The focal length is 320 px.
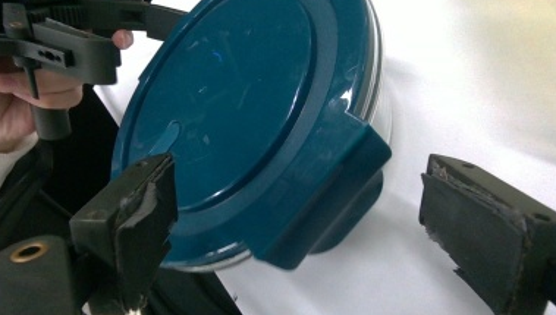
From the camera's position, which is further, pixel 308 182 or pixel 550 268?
pixel 308 182

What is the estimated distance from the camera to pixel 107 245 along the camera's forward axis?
6.1 cm

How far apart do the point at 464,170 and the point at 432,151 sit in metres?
0.066

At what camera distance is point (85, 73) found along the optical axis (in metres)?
0.154

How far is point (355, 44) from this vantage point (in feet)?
0.338

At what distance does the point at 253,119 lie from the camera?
120 mm

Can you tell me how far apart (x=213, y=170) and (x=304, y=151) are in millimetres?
37

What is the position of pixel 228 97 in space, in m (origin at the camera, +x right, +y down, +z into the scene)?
(-0.021, -0.025, 0.134)

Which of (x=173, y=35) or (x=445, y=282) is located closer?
(x=445, y=282)

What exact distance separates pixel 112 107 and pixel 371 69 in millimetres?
365

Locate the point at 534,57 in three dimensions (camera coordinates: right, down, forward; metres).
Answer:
(0.106, -0.041, 0.133)

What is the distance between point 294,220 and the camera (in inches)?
3.72

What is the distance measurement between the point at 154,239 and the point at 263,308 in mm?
108

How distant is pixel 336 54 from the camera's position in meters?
0.107

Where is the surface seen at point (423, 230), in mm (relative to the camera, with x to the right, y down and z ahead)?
(61, 31, 134)

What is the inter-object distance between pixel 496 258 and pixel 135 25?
0.805 ft

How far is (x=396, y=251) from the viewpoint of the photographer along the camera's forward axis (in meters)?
0.137

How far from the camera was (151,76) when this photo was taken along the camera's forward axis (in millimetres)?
177

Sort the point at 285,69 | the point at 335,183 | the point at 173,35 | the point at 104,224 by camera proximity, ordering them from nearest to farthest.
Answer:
the point at 104,224
the point at 335,183
the point at 285,69
the point at 173,35

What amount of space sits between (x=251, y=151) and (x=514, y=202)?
0.076 metres

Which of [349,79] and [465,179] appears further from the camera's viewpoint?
[349,79]

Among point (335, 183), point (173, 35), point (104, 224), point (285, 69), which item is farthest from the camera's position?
point (173, 35)

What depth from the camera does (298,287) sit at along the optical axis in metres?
0.158
